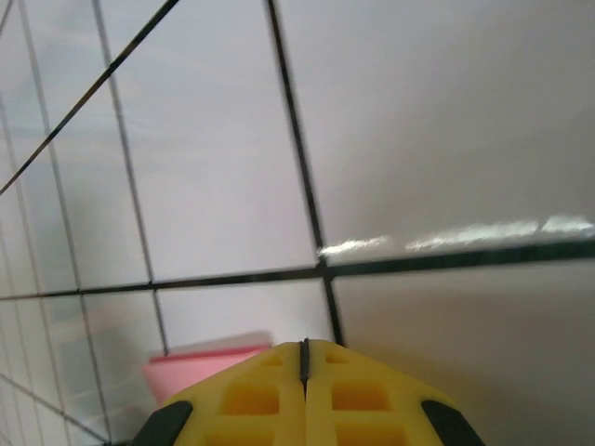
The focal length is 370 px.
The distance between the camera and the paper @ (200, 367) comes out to 14.6cm.
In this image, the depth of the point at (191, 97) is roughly 12.8cm.
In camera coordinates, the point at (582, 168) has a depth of 6.0cm.
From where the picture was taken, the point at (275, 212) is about 10.8cm away.
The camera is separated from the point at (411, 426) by 5.6cm.
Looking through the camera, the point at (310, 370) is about 7.4cm away.
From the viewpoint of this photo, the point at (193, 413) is 6.1cm away.
